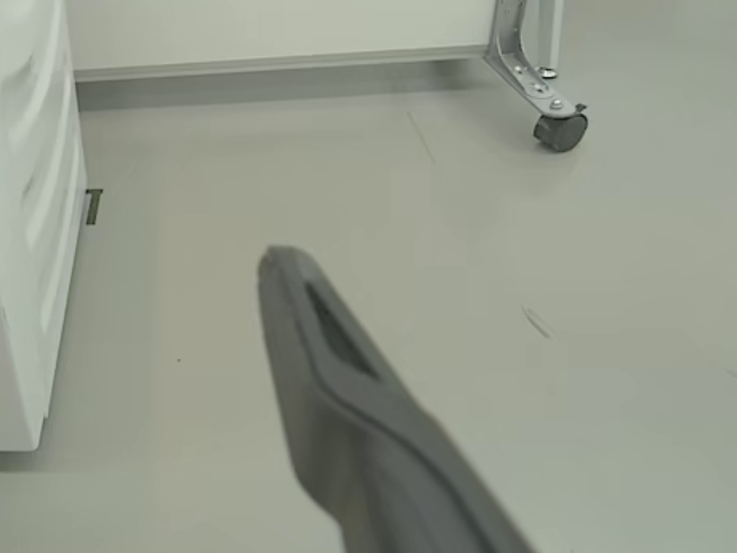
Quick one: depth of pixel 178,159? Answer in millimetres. 1035 mm
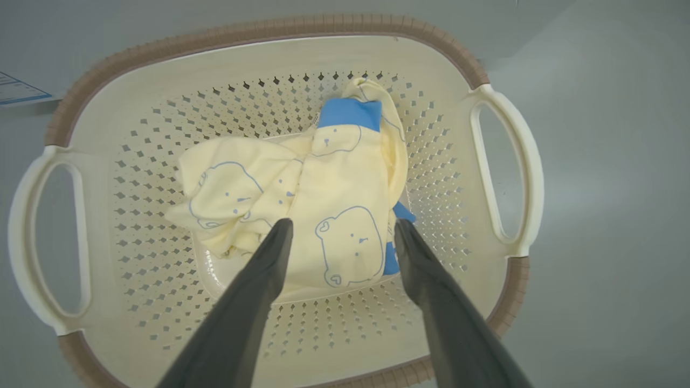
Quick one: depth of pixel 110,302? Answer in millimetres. 167 mm
